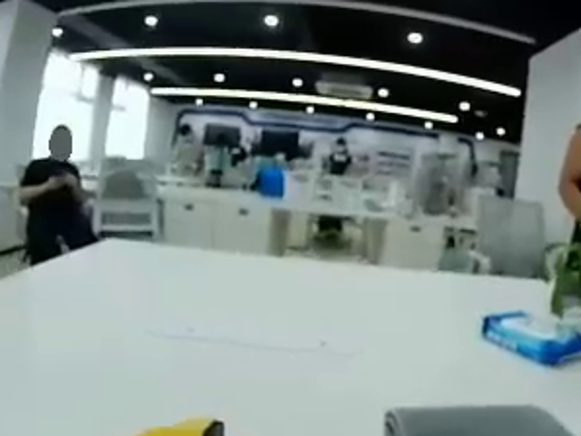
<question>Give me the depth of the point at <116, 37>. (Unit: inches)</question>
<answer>Estimated at 178.3 inches.</answer>
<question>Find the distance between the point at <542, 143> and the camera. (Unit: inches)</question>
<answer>Close to 128.5 inches.</answer>
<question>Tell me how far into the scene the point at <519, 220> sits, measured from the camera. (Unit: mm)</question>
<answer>2304 millimetres or so.</answer>
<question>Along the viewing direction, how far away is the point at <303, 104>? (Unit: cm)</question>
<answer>It's about 569.3 centimetres away.</answer>
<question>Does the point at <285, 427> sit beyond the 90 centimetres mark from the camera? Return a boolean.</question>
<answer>False</answer>
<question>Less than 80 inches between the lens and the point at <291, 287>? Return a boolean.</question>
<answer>True</answer>
